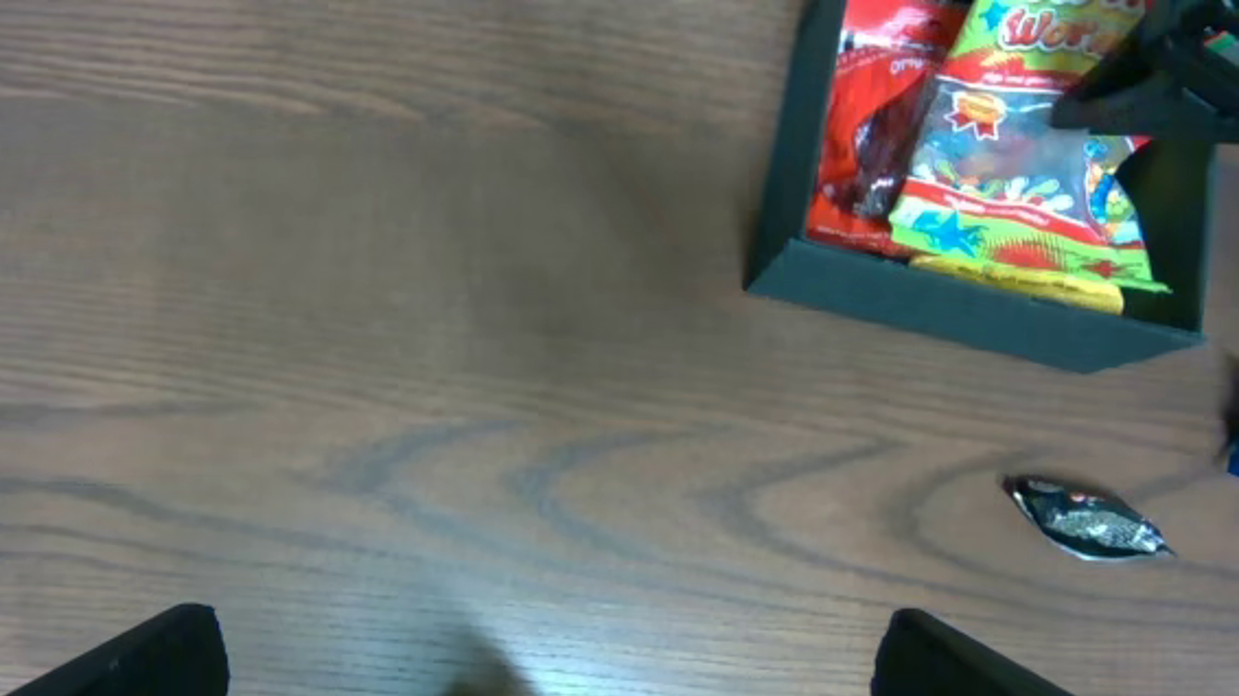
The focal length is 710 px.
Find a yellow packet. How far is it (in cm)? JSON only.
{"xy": [1036, 283], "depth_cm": 35.5}
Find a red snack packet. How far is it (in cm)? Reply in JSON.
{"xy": [896, 31], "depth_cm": 38.6}
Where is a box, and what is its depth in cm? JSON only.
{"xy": [828, 276], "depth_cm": 36.1}
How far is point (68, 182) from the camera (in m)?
0.418
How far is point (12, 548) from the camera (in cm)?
38.2
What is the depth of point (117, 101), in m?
0.428
